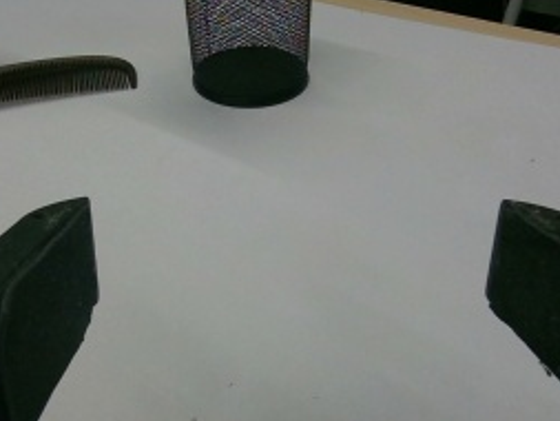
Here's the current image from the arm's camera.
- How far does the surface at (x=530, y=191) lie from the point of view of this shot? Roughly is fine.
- 256 millimetres, roughly.
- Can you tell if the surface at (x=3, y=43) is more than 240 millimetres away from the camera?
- yep
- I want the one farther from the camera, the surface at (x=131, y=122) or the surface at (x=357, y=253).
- Farther: the surface at (x=131, y=122)
